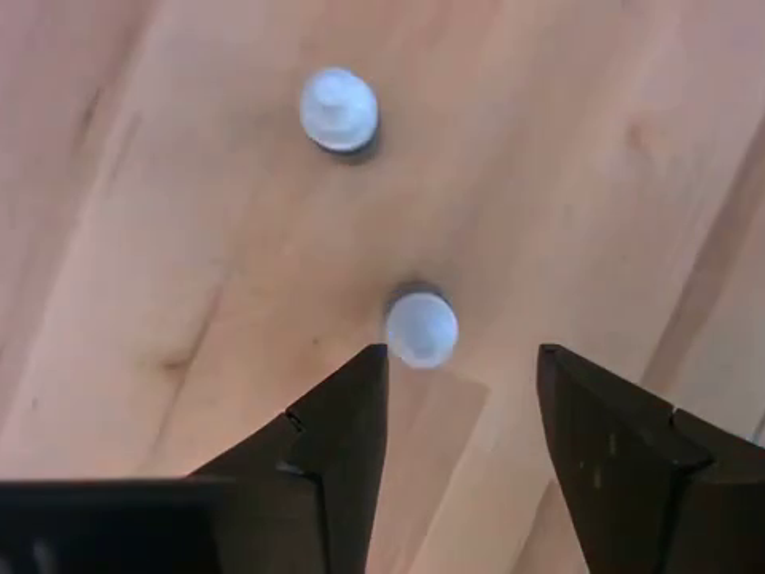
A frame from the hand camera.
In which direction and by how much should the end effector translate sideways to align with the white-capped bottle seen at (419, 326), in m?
0.012 metres left
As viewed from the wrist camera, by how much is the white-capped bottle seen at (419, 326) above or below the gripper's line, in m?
0.003 metres up
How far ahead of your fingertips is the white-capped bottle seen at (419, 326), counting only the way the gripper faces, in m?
0.018 metres
